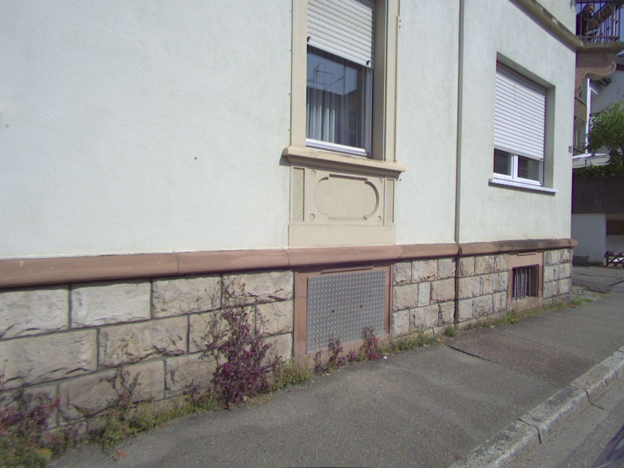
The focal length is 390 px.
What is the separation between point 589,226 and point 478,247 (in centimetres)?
1250

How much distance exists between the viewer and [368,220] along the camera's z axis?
3.92 metres

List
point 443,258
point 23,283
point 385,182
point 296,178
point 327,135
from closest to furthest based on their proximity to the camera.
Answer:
point 23,283 < point 296,178 < point 385,182 < point 327,135 < point 443,258

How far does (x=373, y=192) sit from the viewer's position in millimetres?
3987

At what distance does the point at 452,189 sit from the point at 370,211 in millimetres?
1494

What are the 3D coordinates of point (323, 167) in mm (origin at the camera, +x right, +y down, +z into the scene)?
(111, -588, 3565)

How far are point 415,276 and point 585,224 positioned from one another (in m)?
13.6

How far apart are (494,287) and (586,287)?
6.18 metres

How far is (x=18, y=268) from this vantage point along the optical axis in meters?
2.19

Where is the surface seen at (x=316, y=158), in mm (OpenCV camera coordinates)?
(44, -646, 3451)

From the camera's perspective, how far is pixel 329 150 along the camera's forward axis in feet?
12.8

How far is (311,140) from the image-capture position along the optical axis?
3764mm

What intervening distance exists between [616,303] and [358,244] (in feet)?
21.9

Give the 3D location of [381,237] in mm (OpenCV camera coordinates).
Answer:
(725, 35, 4020)

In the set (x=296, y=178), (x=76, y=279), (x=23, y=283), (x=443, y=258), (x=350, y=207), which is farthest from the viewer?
(x=443, y=258)

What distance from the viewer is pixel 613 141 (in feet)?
44.7

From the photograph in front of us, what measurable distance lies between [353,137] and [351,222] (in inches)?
48.2

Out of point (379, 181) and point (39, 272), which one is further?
point (379, 181)

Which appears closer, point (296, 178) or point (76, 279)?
point (76, 279)

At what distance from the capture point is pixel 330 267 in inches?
141

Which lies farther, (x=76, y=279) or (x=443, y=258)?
(x=443, y=258)

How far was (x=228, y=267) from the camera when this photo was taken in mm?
2894

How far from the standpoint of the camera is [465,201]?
4889 millimetres
